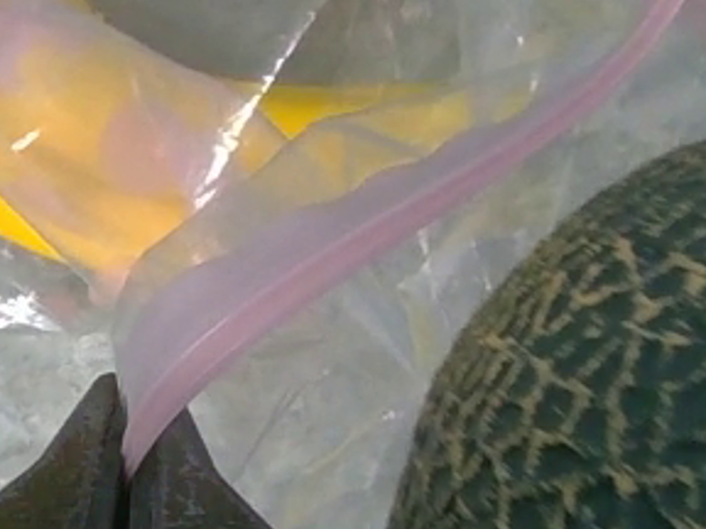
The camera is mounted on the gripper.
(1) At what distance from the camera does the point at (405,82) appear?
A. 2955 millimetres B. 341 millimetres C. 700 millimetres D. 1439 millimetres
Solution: B
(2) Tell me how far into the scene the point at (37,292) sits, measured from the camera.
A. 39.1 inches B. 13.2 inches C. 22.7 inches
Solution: B
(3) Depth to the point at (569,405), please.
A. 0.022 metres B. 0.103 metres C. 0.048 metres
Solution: B
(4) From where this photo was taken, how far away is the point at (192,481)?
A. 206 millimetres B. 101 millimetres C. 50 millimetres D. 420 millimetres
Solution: B
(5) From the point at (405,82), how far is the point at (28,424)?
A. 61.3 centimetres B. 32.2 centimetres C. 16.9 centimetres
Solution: C
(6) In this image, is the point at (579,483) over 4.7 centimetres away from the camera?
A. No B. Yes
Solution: B
